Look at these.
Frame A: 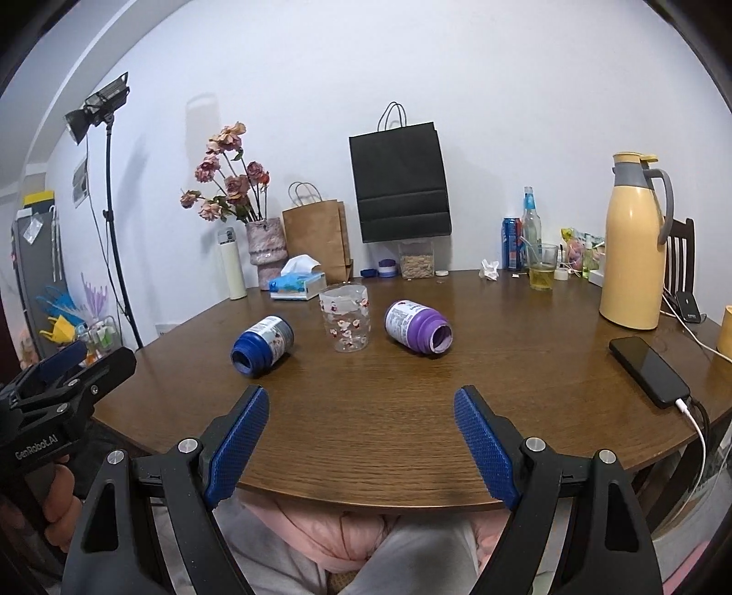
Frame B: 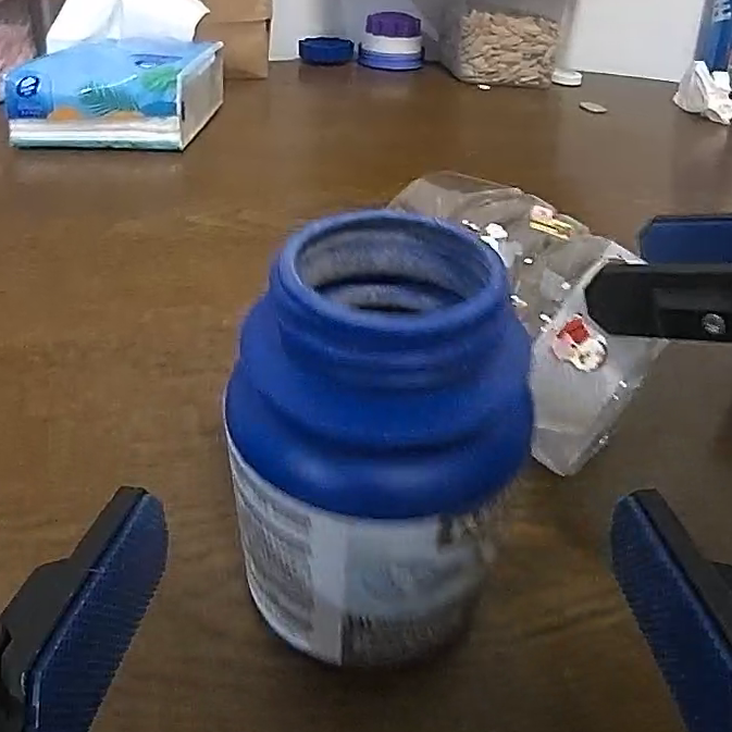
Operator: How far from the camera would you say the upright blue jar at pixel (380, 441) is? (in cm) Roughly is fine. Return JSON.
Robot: {"result_cm": 10}
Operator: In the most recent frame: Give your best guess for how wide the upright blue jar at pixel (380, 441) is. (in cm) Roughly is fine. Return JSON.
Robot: {"result_cm": 5}
